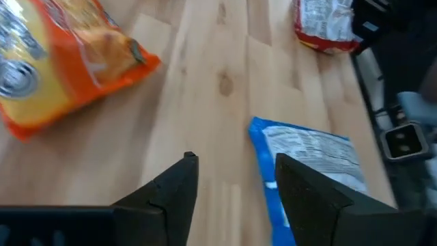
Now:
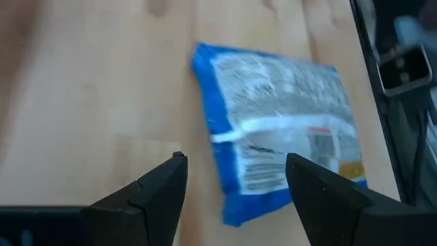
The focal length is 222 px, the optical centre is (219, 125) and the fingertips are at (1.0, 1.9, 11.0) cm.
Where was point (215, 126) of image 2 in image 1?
[267, 176]
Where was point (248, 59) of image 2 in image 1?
[286, 129]
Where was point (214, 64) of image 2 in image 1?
[264, 132]
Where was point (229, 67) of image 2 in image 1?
[274, 135]
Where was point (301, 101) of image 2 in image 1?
[325, 163]
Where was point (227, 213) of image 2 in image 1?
[275, 241]
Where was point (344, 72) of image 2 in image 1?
[355, 141]
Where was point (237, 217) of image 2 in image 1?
[283, 243]
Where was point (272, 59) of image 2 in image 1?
[302, 130]
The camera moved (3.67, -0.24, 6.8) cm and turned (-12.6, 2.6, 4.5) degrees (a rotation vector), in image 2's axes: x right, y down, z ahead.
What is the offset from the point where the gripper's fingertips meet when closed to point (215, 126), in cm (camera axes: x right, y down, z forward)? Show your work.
In image 1: (267, 176)
Lens distortion: small
Without the rotation = (267, 176) rotated by (12.6, -2.6, -4.5) degrees = (257, 123)
Parallax in x = 257 - 215 = 42 px
Pixels from centre = 257 - 219 = 38 px
Depth = (focal length · move right - pixels from centre · move ahead) / parallax = (222 · 3.67 - 38 · 6.8) / 42 = (814.74 - 258.4) / 42 = 556.34 / 42 = 13.2 cm
Right of the camera = (x - centre x) · depth / focal length = (215 - 219) · 13.2 / 222 = -0.2 cm
Down from the camera = (y - centre y) · depth / focal length = (126 - 125) · 13.2 / 222 = 0.1 cm
Offset = (right, down, depth) - fingertips = (-0.2, 0.1, 13.2) - (1.0, 1.9, 11.0) = (-1.2, -1.8, 2.2) cm
Would the fingertips close on that exact spot? no
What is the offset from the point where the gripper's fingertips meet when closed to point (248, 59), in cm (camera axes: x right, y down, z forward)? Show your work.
In image 1: (286, 129)
Lens distortion: small
Without the rotation = (286, 129) rotated by (12.6, -2.6, -4.5) degrees = (275, 75)
Parallax in x = 275 - 248 = 27 px
Pixels from centre = 275 - 219 = 56 px
Depth = (focal length · move right - pixels from centre · move ahead) / parallax = (222 · 3.67 - 56 · 6.8) / 27 = (814.74 - 380.8) / 27 = 433.94 / 27 = 16.1 cm
Right of the camera = (x - centre x) · depth / focal length = (248 - 219) · 16.1 / 222 = 2.1 cm
Down from the camera = (y - centre y) · depth / focal length = (59 - 125) · 16.1 / 222 = -4.8 cm
Offset = (right, down, depth) - fingertips = (2.1, -4.8, 16.1) - (1.0, 1.9, 11.0) = (1.1, -6.7, 5.1) cm
Would the fingertips close on that exact spot? no
